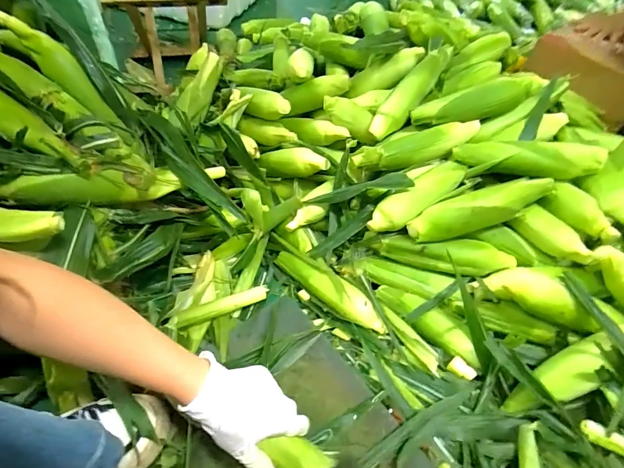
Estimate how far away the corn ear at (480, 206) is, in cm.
57.5
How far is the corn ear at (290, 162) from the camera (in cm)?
69.5
